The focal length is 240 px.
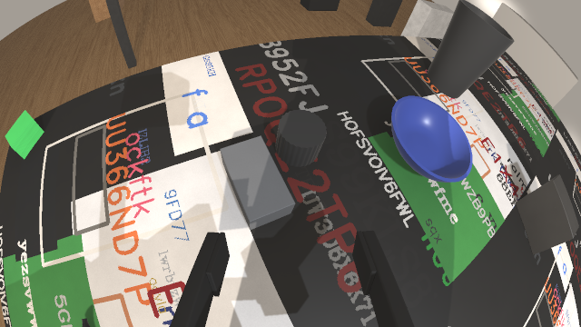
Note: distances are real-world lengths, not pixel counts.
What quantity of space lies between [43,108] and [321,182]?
2059mm

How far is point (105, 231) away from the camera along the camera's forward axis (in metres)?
0.128

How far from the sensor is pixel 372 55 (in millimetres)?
269

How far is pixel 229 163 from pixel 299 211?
0.181ft

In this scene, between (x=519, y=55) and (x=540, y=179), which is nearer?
(x=540, y=179)

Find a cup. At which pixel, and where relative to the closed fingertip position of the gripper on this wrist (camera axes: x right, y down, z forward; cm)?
(467,50), offset (19.5, -16.5, 8.2)

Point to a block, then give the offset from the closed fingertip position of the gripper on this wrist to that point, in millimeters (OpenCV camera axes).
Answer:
[256,182], offset (-20, -29, 29)

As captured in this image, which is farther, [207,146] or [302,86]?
[302,86]

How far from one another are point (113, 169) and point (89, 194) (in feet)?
0.093

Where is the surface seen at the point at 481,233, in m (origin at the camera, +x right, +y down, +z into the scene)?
(0.176, 0.065, 0.167)

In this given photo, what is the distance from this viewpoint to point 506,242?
16.5 centimetres

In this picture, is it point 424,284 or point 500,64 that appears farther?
point 500,64

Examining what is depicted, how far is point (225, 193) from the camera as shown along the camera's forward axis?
15.7cm

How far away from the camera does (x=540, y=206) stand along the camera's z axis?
15.5 centimetres

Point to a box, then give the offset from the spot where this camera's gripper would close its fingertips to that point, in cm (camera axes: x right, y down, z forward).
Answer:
(546, 215), offset (27.2, 1.5, 3.3)

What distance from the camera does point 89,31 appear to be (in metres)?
1.543

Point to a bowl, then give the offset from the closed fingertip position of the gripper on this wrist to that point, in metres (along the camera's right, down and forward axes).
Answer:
[430,140], offset (0.135, -0.063, 0.092)

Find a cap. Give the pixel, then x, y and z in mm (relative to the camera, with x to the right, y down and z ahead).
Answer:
[300, 137], at (6, -17, 157)

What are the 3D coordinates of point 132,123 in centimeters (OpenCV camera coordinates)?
(-13.4, -3.3, 17.3)

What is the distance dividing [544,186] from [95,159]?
1.397 ft

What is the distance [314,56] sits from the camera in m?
0.247

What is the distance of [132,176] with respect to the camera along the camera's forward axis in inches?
5.94
